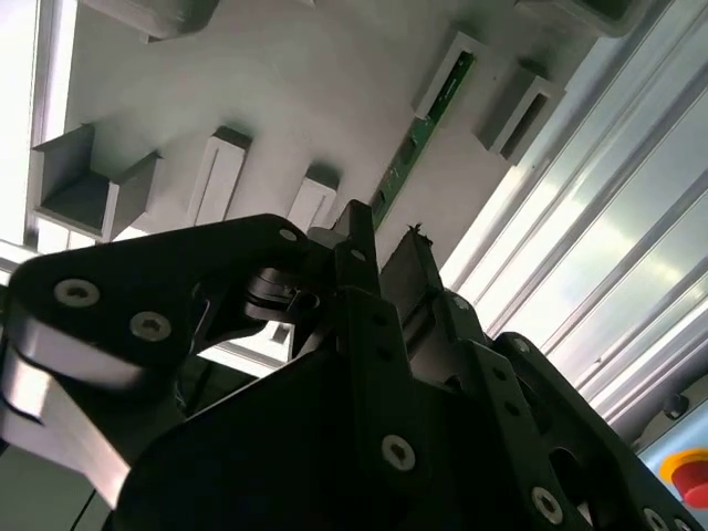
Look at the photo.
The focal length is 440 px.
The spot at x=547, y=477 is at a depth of 71 millimeters.
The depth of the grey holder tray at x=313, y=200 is 218 millimeters.
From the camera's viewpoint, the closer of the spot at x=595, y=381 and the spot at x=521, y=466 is the spot at x=521, y=466.
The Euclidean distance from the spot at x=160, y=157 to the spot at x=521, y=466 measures 212 millimeters.
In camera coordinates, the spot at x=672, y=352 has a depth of 283 millimeters.
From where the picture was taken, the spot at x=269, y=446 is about 64 millimeters away.
